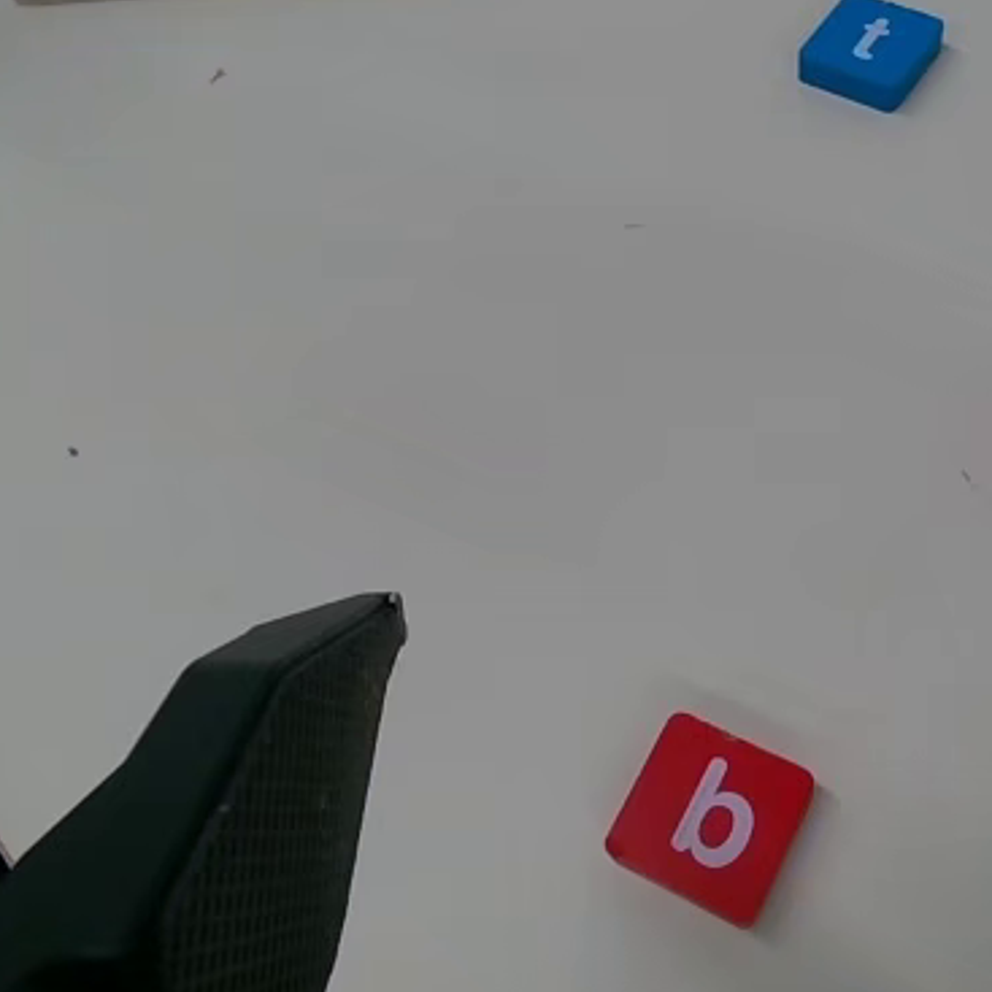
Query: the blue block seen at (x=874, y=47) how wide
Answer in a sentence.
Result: To fit around the blue block seen at (x=874, y=47), the fingers should spread 0.032 meters.
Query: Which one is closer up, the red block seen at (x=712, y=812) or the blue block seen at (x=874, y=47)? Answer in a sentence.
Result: Weighing the red block seen at (x=712, y=812) against the blue block seen at (x=874, y=47) for camera distance, the nearer is the red block.
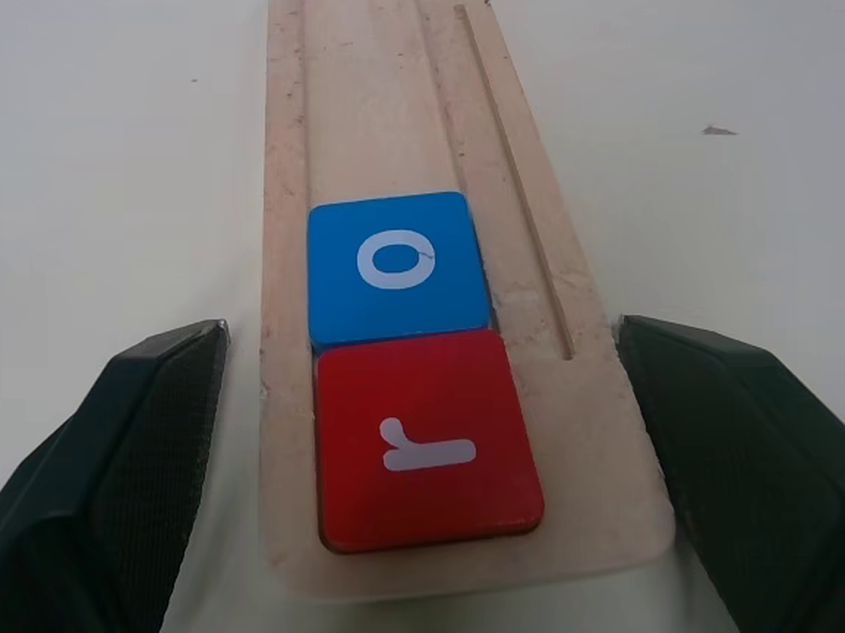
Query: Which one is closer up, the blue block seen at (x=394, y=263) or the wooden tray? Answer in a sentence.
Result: Weighing the blue block seen at (x=394, y=263) against the wooden tray for camera distance, the nearer is the blue block.
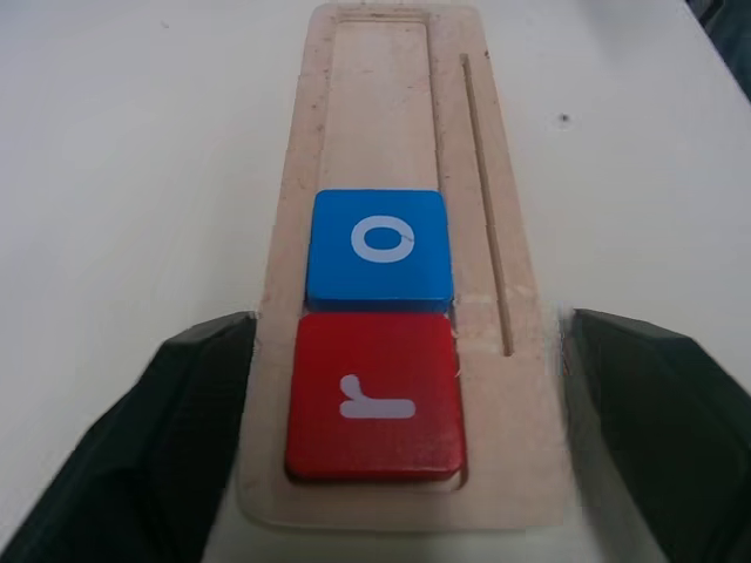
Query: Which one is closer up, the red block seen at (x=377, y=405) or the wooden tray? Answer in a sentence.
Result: Weighing the red block seen at (x=377, y=405) against the wooden tray for camera distance, the nearer is the red block.
